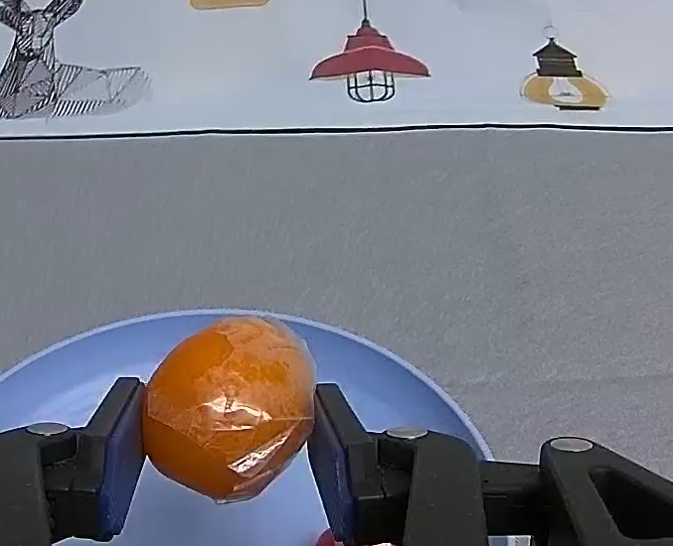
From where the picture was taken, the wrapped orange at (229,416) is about 13.1 centimetres away.
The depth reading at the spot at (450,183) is 41.4 centimetres.
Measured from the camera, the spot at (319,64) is 50.2 centimetres away.
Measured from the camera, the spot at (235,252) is 36.9 centimetres away.
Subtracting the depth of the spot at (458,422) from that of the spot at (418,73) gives 24.4 centimetres.
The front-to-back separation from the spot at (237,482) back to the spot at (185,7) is 38.8 centimetres.
